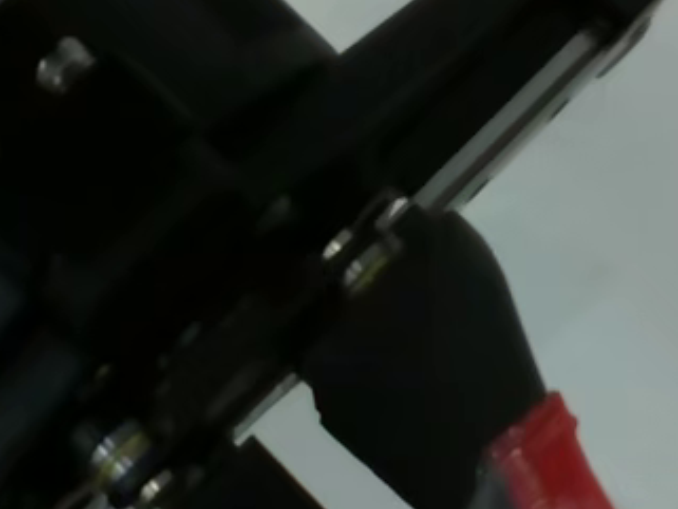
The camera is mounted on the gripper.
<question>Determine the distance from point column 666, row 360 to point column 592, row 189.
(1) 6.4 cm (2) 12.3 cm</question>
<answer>1</answer>
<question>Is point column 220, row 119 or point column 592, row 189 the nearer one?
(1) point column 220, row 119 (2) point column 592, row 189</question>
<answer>1</answer>
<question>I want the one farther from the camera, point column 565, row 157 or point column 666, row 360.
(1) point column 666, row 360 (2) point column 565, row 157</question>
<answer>2</answer>
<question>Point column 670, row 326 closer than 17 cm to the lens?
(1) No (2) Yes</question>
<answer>1</answer>
